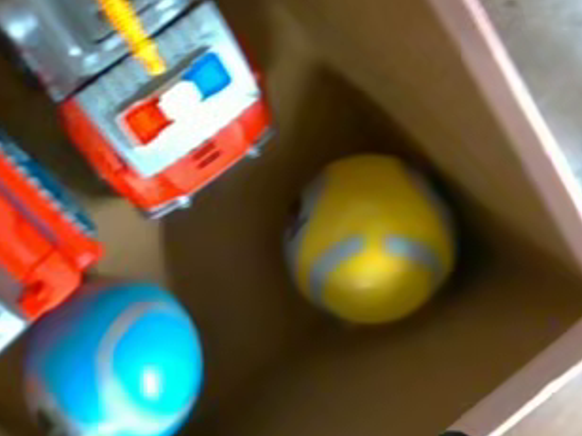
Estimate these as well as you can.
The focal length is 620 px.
### Can you tell how far the point at [550, 431] is from the camera? Reply in plain English.
30.6 cm or so.

### Estimate depth: the point at [573, 274]. Reply in plain English.
17.4 cm or so.

### Which of the two, the point at [331, 336] or the point at [48, 78], is further from the camera? Reply in plain English.
It would be the point at [331, 336].

### What is the distance between the camera and the point at [301, 350]? Reply in plain English.
24.0 cm, roughly.

### How far is the point at [68, 97] from where the picture was taken? Reply in plain English.
It's roughly 15.5 cm from the lens.

### What's the depth to the point at [161, 187]? Reply in plain English.
Maybe 18.0 cm.

